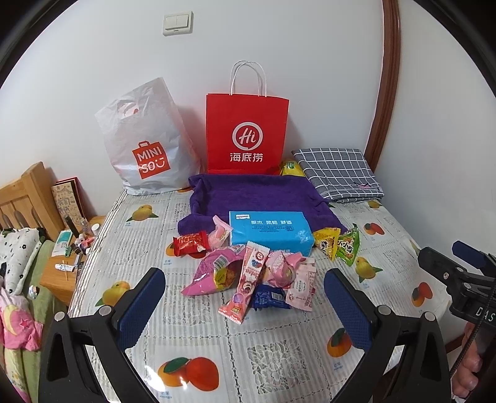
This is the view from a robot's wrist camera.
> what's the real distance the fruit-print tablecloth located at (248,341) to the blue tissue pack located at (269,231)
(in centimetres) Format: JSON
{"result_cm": 19.1}
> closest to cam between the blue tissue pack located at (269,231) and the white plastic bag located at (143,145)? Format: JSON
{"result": "blue tissue pack"}
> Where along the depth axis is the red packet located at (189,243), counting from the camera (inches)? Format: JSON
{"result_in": 13.7}
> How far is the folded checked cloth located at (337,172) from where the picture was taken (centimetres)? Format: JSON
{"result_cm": 62.1}
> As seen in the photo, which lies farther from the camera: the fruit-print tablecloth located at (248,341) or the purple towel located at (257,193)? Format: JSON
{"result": "purple towel"}
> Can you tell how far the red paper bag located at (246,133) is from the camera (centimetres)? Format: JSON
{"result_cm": 49.3}
